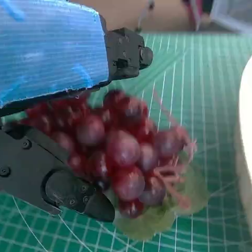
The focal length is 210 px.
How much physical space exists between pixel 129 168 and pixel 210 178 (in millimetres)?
79

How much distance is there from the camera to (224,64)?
252 mm

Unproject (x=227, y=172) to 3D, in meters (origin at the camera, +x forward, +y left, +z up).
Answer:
(0.160, -0.076, -0.035)

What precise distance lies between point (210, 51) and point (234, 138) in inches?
6.16

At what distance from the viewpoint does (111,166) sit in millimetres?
109

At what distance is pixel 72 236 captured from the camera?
13.6 cm

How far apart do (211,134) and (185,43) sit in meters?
0.162

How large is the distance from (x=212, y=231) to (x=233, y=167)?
0.053m

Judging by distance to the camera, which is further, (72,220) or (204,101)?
(204,101)

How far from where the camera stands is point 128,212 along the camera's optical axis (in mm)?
114

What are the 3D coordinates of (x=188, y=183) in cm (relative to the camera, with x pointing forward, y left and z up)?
(14.8, -4.4, -4.0)

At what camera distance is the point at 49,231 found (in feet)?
0.453

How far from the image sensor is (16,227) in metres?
0.140

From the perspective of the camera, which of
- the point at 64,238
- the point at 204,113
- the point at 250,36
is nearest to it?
the point at 64,238

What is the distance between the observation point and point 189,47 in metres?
0.281

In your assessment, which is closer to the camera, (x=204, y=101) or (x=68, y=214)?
(x=68, y=214)

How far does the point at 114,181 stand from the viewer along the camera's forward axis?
108mm
